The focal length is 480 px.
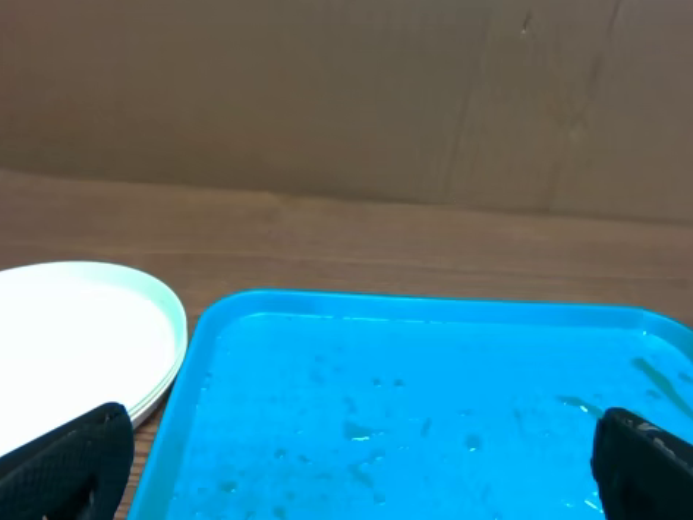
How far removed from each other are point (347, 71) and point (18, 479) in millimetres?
533

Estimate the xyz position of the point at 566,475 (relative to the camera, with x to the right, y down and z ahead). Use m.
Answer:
(0.130, 0.128, 0.275)

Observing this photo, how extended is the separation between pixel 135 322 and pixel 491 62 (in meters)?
0.45

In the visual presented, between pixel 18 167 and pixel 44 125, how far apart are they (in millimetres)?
79

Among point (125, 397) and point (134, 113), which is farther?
point (134, 113)

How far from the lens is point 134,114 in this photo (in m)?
0.58

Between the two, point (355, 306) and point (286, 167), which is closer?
point (355, 306)

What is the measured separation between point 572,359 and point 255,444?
0.816 feet

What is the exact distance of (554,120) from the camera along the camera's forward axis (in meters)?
0.57

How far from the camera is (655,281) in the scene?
1.601 ft

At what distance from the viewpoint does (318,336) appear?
0.37 meters

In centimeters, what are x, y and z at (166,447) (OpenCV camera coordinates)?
(-9.8, 10.2, 26.2)

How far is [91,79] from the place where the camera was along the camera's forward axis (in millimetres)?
562

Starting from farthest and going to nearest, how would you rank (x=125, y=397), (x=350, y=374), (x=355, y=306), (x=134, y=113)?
(x=134, y=113)
(x=355, y=306)
(x=350, y=374)
(x=125, y=397)

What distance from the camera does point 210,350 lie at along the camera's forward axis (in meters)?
0.34

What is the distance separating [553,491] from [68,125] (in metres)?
0.64

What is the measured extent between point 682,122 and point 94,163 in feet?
2.43

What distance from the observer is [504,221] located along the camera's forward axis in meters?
0.58

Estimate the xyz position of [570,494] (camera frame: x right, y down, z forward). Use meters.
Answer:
(0.127, 0.133, 0.264)

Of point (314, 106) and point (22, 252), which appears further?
point (314, 106)

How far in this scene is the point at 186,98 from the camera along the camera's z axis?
566 mm

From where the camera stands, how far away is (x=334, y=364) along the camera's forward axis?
344 millimetres

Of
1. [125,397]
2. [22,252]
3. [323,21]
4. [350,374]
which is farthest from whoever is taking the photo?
[323,21]
